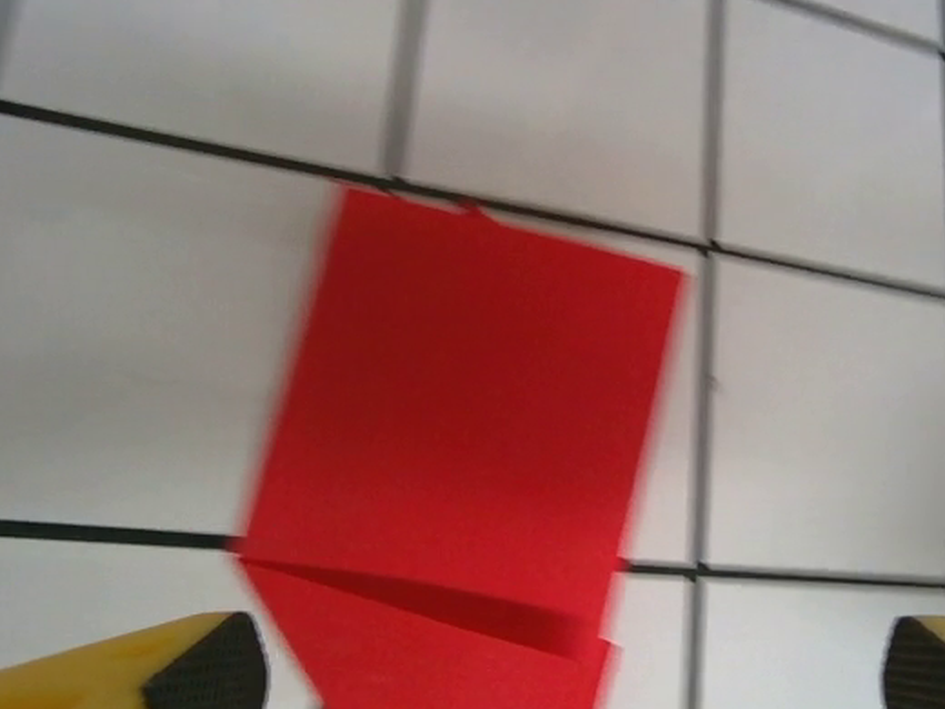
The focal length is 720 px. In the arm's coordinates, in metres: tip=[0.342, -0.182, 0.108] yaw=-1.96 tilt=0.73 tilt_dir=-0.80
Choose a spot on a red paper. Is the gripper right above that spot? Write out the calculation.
Red paper: pixel (427, 549)
Going straight down, the gripper lands at: (451, 591)
Offset right in the image ≈ -0.005 m
Offset up in the image ≈ 0.011 m
Image right, in the arm's axes = (cos(yaw), sin(yaw)) = (cos(-1.96), sin(-1.96)) = (-0.379, -0.925)
Image up, in the arm's axes = (-sin(yaw), cos(yaw)) = (0.925, -0.379)
Move = offset right × image right + offset up × image up = -0.005 × (-0.379, -0.925) + 0.011 × (0.925, -0.379) = (0.012, 0.000) m
New position = tip + move = (0.342, -0.182) + (0.012, 0.000) = (0.354, -0.182) m
Distance to move = √(0.012² + 0.000²) = 0.012 m
Lined up (within 0.02 m)? 0.012 < 0.02, so yes
